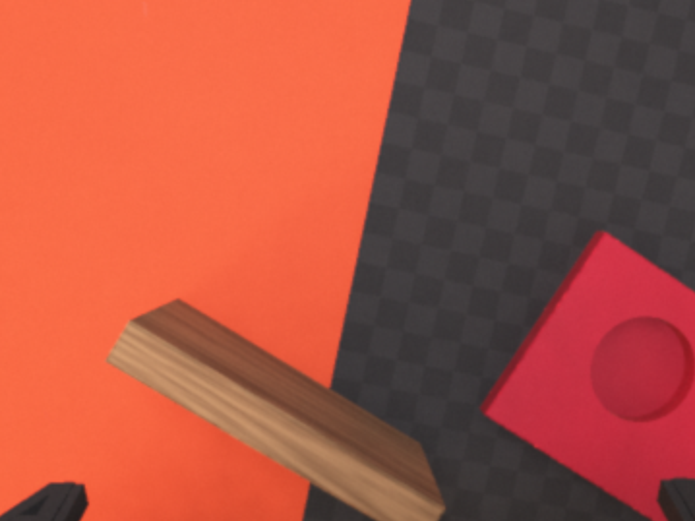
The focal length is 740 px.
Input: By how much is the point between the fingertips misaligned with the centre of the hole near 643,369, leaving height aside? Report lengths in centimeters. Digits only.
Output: 8.3
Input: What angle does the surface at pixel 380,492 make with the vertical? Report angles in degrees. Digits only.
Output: 90
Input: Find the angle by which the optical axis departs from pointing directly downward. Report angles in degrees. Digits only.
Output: 3
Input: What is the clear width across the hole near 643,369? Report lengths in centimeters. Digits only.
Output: 3.1
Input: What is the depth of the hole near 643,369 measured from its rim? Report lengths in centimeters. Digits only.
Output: 0.7
